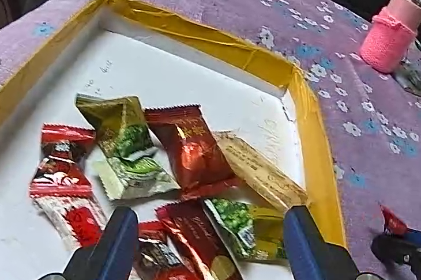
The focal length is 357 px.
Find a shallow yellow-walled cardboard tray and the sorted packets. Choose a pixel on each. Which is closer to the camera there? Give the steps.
Shallow yellow-walled cardboard tray: at (323, 148), depth ≈ 27.3 cm
Sorted packets: at (189, 151), depth ≈ 23.1 cm
Comparison: 23.1 < 27.3
Closer: sorted packets
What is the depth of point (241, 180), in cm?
24.7
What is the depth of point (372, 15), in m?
1.523
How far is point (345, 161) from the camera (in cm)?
34.9
